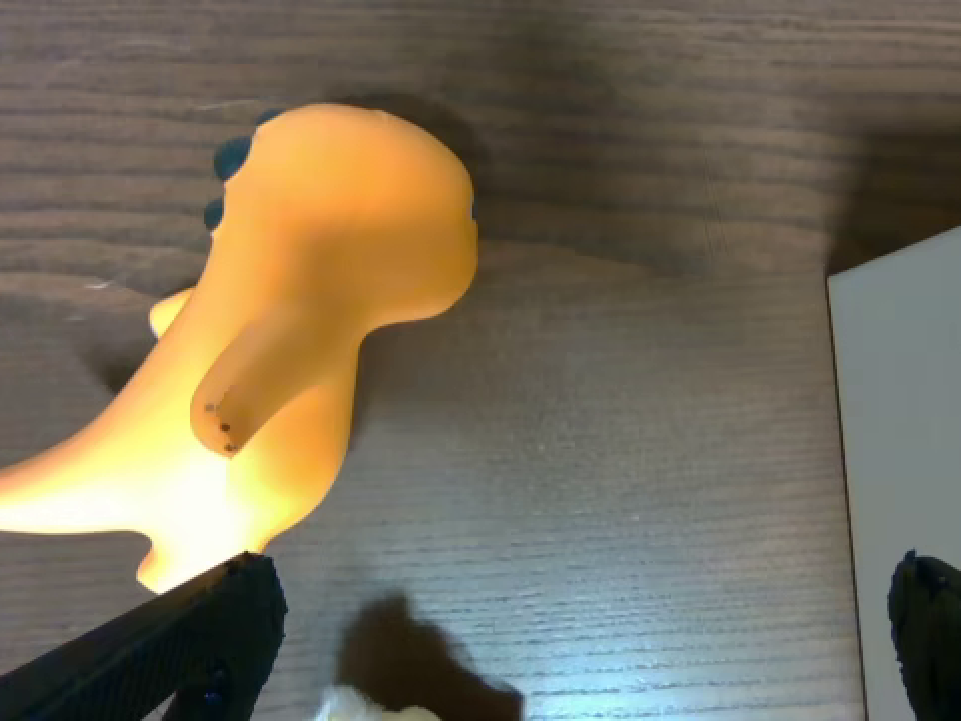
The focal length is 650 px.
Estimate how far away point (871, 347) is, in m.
0.210
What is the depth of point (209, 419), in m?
0.130
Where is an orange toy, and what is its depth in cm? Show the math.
Position in the image: (199, 467)
Edges: (95, 531), (431, 136)
Apparent size = sqrt((431 - 95)^2 + (531 - 136)^2) = 519 px
Real size: about 13.0 cm
Distance from the camera = focal length * real size / apparent size = 650 * 13.0 / 519 = 16.3 cm
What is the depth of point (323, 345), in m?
0.160
